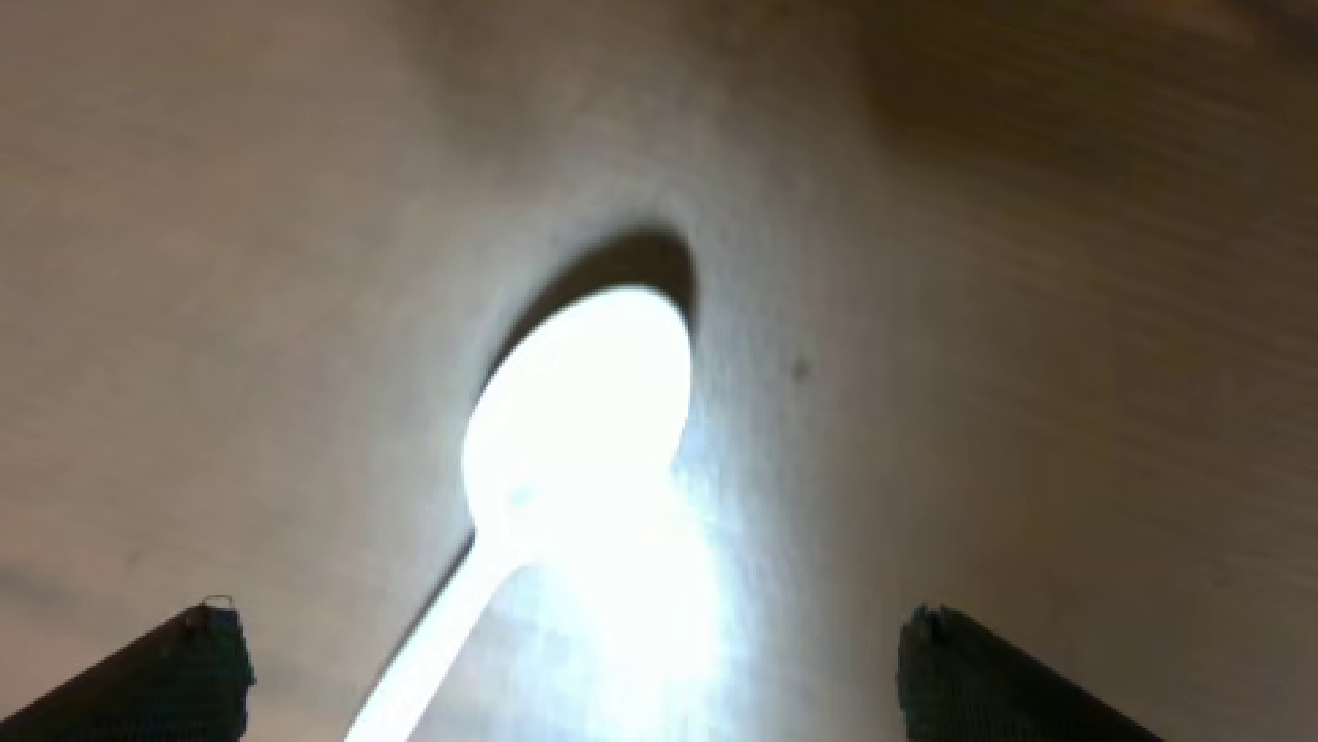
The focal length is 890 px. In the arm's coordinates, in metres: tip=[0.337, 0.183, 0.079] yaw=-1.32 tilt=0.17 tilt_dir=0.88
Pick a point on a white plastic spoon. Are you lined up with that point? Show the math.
White plastic spoon: pixel (585, 405)
Where the gripper would land: (598, 396)
Offset right in the image ≈ -0.002 m
Offset up in the image ≈ -0.001 m
Image right, in the arm's axes = (cos(yaw), sin(yaw)) = (cos(-1.32), sin(-1.32)) = (0.248, -0.969)
Image up, in the arm's axes = (-sin(yaw), cos(yaw)) = (0.969, 0.248)
Move = offset right × image right + offset up × image up = -0.002 × (0.248, -0.969) + (-0.001) × (0.969, 0.248) = (-0.001, 0.002) m
Target = tip + move = (0.337, 0.183) + (-0.001, 0.002) = (0.336, 0.185) m
Length of the move = √((-0.001)² + 0.002²) = 0.002 m
Lined up (within 0.02 m)? 0.002 < 0.02, so yes
